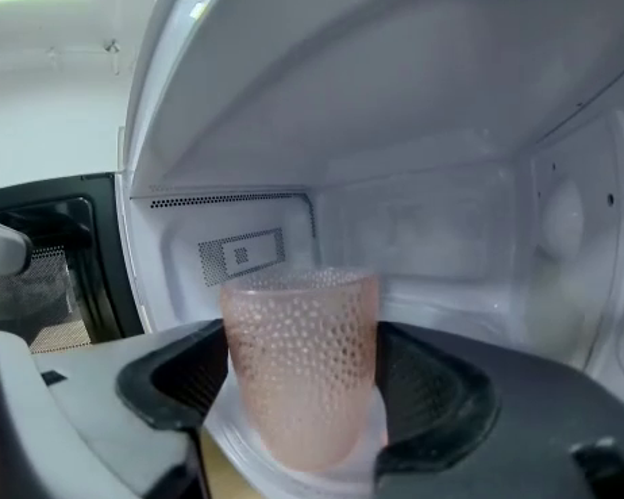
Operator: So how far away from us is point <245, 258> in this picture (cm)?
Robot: 27.1 cm
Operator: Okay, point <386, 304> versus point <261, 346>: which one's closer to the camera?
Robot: Point <261, 346>
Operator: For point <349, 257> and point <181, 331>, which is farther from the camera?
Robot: Point <349, 257>
